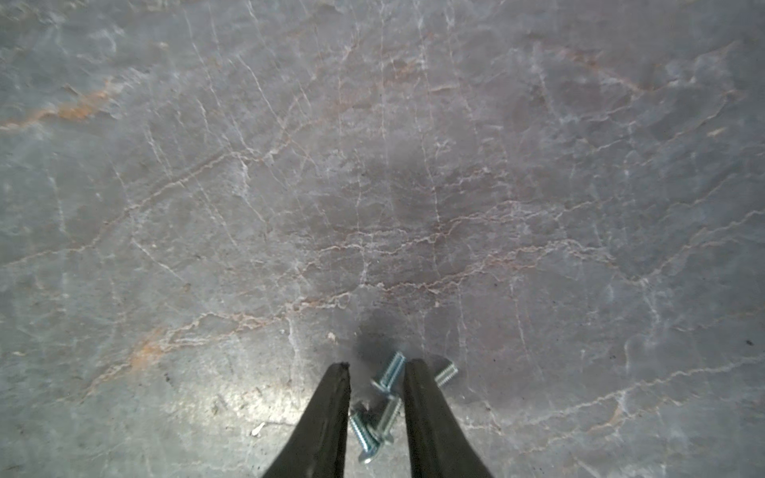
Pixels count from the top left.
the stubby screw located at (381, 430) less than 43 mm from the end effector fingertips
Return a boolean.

true

